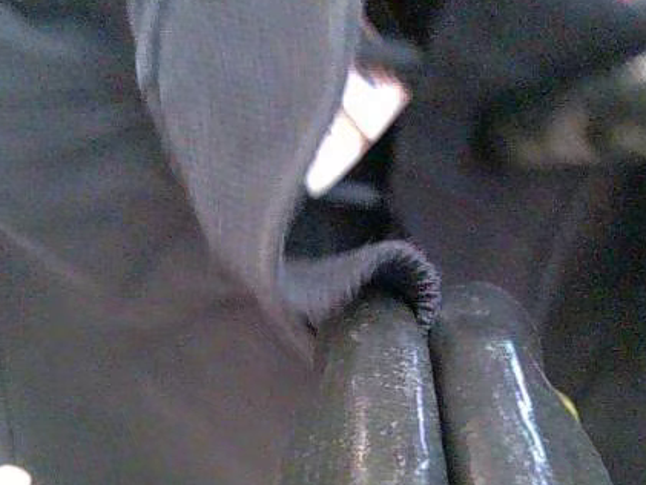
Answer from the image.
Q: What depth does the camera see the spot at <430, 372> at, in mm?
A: 69 mm
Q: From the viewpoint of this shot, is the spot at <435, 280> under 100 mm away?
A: yes
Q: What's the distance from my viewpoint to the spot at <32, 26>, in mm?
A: 119 mm
